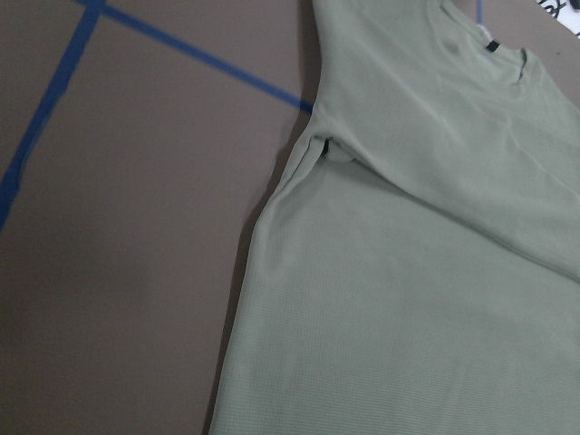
Compute the depth of the spot at (x=67, y=202) in camera coordinates. I need it in centimeters. I'd say 23.9 cm.
how far is the spot at (x=352, y=46) from the spot at (x=123, y=280) in real life
I need it in centimeters. Somewhere around 28.7 cm.
What distance separates the spot at (x=437, y=284) from the spot at (x=531, y=27)? I need it in centimeters. Straight line: 44.7 cm.
How much farther than the spot at (x=7, y=51) is the spot at (x=531, y=27) from the camera? I need it in centimeters. By about 34.5 cm.
